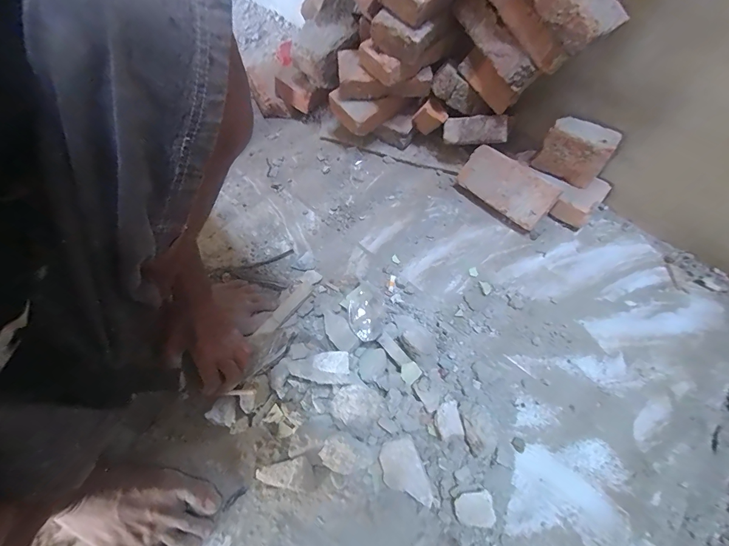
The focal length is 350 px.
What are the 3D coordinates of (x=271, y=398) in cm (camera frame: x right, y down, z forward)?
(-13.0, 17.6, 48.9)

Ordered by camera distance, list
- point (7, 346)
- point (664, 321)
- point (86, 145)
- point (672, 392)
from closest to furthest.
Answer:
point (86, 145) → point (7, 346) → point (672, 392) → point (664, 321)

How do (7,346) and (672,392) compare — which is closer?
(7,346)

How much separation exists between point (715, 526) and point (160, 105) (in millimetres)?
815

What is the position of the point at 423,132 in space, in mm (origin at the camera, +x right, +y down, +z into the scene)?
(120, -284, 705)

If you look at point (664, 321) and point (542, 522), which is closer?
point (542, 522)

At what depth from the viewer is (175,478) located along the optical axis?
0.43 metres

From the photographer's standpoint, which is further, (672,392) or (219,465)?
(672,392)

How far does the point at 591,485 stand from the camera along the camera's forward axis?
17.93 inches

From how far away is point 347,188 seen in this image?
2.303 ft

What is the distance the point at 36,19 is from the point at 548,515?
0.65 m

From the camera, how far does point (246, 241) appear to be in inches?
25.09

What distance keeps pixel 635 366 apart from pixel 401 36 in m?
0.63

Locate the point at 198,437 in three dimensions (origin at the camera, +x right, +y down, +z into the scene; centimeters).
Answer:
(-22.9, 22.8, 48.1)

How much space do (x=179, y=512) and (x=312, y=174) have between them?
59.4cm

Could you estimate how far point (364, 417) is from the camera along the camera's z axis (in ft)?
1.44

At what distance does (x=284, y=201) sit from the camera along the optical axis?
687 mm

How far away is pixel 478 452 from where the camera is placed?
1.417ft

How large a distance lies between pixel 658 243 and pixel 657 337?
19.3cm

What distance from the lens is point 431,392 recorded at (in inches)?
18.40

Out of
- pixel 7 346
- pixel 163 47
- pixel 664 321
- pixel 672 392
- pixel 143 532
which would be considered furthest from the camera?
pixel 664 321

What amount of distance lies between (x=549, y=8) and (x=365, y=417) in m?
0.59

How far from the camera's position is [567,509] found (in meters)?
0.44
